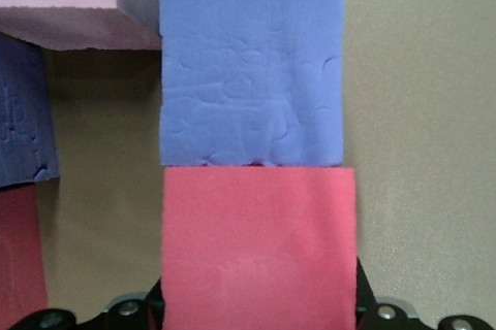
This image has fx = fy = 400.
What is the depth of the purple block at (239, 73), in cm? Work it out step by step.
Physical size ≈ 5.6 cm
Edges: (162, 73), (340, 73)
Size in the image = 340 - 162 = 178 px
Distance from the camera = focal length · physical size / size in the image = 400 · 5.6 / 178 = 12.6 cm
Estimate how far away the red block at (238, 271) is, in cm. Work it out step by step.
Physical size ≈ 5.8 cm
Edges: (162, 271), (354, 271)
Size in the image = 354 - 162 = 192 px
Distance from the camera = focal length · physical size / size in the image = 400 · 5.8 / 192 = 12.1 cm
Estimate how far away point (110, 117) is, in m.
0.19
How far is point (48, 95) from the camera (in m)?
0.19
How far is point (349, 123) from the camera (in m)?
0.18
